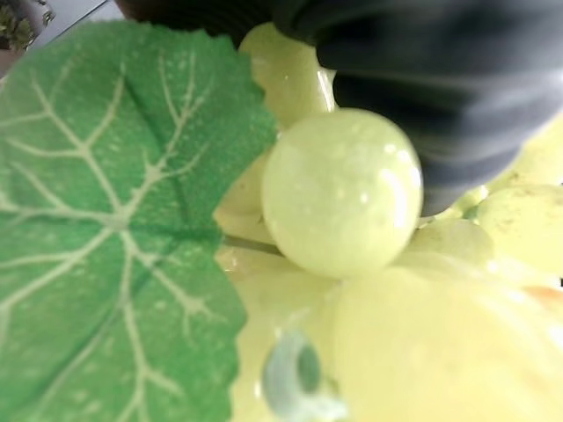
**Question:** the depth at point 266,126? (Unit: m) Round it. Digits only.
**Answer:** 0.07

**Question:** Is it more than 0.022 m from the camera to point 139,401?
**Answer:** Yes.

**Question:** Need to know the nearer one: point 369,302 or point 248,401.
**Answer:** point 248,401

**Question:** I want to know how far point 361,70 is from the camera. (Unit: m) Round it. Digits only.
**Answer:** 0.07

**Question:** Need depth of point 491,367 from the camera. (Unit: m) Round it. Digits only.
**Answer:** 0.07

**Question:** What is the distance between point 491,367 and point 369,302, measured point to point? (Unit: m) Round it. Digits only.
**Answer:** 0.03

